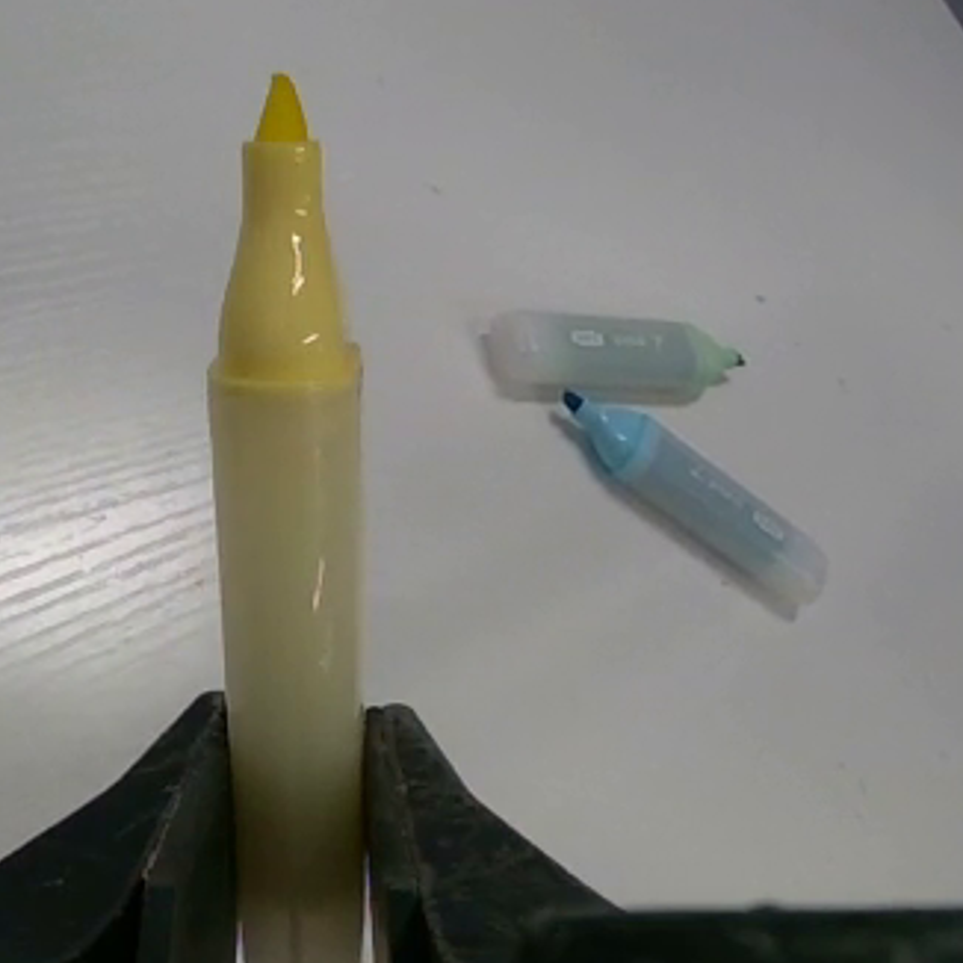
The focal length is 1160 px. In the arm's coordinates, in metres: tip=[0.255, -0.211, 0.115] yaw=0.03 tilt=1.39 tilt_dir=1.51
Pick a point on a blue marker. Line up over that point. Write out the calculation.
Blue marker: at (698, 497)
Going straight down, the gripper lands at: (89, 897)
Offset right in the picture ≈ 0.171 m
Offset up in the picture ≈ 0.134 m
Picture right, in the arm's axes = (cos(yaw), sin(yaw)) = (cos(0.03), sin(0.03)) = (1.000, 0.030)
Picture up, in the arm's axes = (-sin(yaw), cos(yaw)) = (-0.030, 1.000)
Move = offset right × picture right + offset up × picture up = 0.171 × (1.000, 0.030) + 0.134 × (-0.030, 1.000) = (0.167, 0.139) m
New position = tip + move = (0.255, -0.211) + (0.167, 0.139) = (0.422, -0.072) m
Distance to move = √(0.167² + 0.139²) = 0.217 m
Lined up before the move (within 0.02 m)? 0.217 ≥ 0.02, so no
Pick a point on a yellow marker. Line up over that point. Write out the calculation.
Yellow marker: at (290, 435)
Going straight down, the gripper lands at: (89, 897)
Offset right in the picture ≈ -0.024 m, after correcting for the viewing angle (in raw pixels, the point is right of the landing spot)
Offset up in the picture ≈ 0.007 m
Picture right, in the arm's axes = (cos(yaw), sin(yaw)) = (cos(0.03), sin(0.03)) = (1.000, 0.030)
Picture up, in the arm's axes = (-sin(yaw), cos(yaw)) = (-0.030, 1.000)
Move = offset right × picture right + offset up × picture up = -0.024 × (1.000, 0.030) + 0.007 × (-0.030, 1.000) = (-0.024, 0.006) m
New position = tip + move = (0.255, -0.211) + (-0.024, 0.006) = (0.231, -0.205) m
Distance to move = √((-0.024)² + 0.006²) = 0.025 m
Lined up before the move (within 0.02 m)? 0.025 ≥ 0.02, so no
